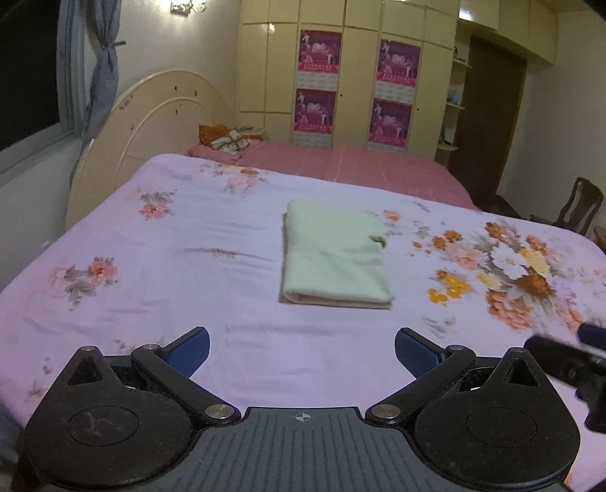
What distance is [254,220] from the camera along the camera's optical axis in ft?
2.058

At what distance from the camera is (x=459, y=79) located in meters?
2.337

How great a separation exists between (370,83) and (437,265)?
96.40 inches

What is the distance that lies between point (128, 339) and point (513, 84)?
4.063m

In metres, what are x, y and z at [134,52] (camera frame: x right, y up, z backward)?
(-0.910, 1.119, -0.982)

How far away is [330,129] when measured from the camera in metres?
2.594

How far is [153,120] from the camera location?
4.226 feet

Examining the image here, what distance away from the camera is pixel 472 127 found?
268.3 cm

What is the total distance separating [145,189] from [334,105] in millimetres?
2344

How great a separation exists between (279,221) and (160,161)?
0.475 meters

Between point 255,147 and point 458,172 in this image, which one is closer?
point 255,147

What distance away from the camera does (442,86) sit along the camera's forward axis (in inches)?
84.67

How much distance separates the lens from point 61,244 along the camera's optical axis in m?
0.440

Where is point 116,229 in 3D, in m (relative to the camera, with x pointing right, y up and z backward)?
(-0.414, 0.073, -0.520)

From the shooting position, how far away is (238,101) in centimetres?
249.4

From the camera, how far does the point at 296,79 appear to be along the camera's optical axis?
7.626 ft

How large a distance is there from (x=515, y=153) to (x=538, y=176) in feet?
1.911

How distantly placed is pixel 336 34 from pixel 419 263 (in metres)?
2.579

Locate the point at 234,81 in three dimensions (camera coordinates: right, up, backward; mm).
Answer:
(-697, 1776, -2310)

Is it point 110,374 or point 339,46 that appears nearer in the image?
point 110,374

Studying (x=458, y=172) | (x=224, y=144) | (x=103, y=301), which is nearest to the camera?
(x=103, y=301)

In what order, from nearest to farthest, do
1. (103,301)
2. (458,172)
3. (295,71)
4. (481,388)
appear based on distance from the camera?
(481,388) < (103,301) < (295,71) < (458,172)

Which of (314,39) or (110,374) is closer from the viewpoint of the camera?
(110,374)
